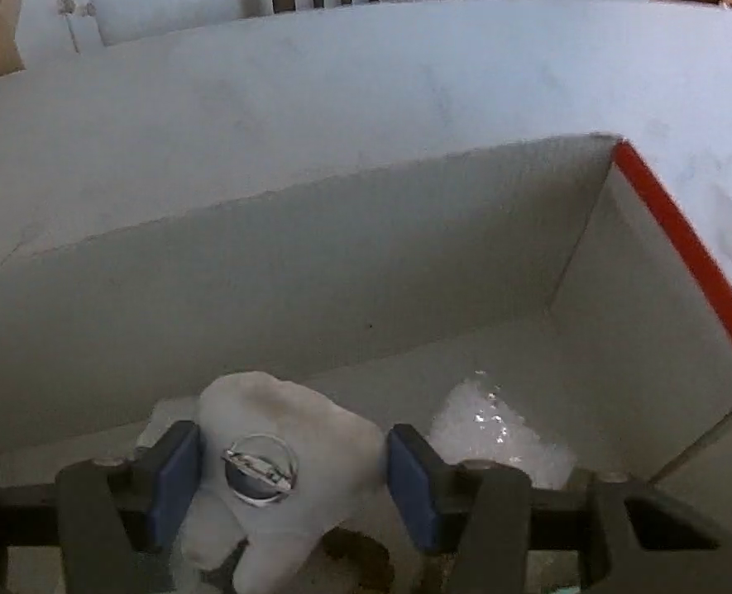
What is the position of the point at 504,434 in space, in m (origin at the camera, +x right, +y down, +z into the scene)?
(0.045, 0.044, 0.193)

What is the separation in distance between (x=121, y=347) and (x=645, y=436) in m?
0.205

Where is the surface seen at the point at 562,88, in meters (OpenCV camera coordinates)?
(0.138, -0.142, 0.395)

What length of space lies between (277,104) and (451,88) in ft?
0.372

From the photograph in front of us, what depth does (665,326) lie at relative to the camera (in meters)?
0.202

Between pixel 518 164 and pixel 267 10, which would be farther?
pixel 267 10

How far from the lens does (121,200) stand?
31.9 cm

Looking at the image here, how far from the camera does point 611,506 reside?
8.6 cm

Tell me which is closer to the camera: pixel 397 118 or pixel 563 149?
pixel 563 149

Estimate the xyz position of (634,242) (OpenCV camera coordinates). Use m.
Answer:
(0.099, -0.019, 0.210)

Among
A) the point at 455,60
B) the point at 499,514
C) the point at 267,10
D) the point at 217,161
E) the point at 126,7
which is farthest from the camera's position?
the point at 267,10

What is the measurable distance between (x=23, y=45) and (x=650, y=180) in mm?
477

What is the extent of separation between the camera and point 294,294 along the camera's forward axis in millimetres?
215

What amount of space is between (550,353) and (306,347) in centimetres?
11.4

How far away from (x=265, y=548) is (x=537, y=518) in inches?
3.01

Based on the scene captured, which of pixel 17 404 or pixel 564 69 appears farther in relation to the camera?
pixel 564 69

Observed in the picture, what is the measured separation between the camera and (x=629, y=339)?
228 millimetres

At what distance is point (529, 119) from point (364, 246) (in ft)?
0.715

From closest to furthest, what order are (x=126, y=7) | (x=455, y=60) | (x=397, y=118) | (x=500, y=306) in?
(x=500, y=306)
(x=397, y=118)
(x=455, y=60)
(x=126, y=7)

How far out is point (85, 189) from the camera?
322 millimetres

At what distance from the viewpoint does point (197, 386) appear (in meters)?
0.239

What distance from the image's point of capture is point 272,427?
14.4cm

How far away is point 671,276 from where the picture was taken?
0.633ft
